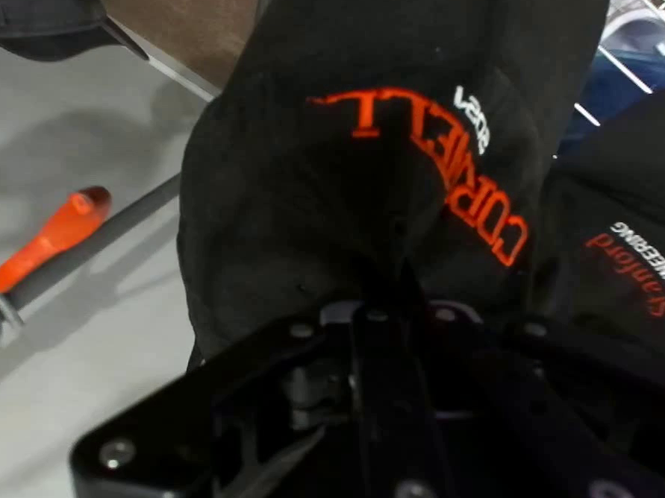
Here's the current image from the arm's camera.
<question>How far is the black cap @ (266, 215) to the spot at (251, 346) in inches?</question>
<answer>2.3</answer>
<question>More than 4 inches between the camera and the black cap @ (266, 215)?</question>
<answer>Yes.</answer>
<question>ok so the spot at (251, 346) and the spot at (425, 54), which one is further away from the camera in this shot</question>
<answer>spot at (425, 54)</answer>
<question>I'd like the distance from the camera to the spot at (147, 30). Measure in inches.</question>
<answer>59.0</answer>
<question>The spot at (295, 297) vs the spot at (598, 277): is the first one nearer the camera?</question>
<answer>Yes.</answer>
<question>What distance is the spot at (459, 78) from the camera at in inches?</question>
<answer>7.1</answer>
<question>distance camera the spot at (288, 177)
Measure in inches.</question>
<answer>6.4</answer>
